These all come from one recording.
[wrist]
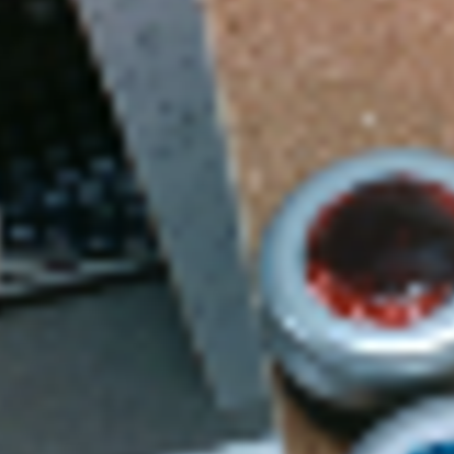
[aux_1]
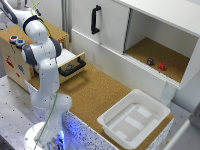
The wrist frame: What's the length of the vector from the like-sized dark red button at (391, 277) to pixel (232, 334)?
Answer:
4.3 ft.
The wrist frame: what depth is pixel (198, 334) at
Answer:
5.2 ft.
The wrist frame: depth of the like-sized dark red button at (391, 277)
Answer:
0.9 ft.
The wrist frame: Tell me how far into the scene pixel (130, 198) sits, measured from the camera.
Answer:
6.0 ft.
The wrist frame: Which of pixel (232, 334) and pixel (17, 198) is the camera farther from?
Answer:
Pixel (17, 198).
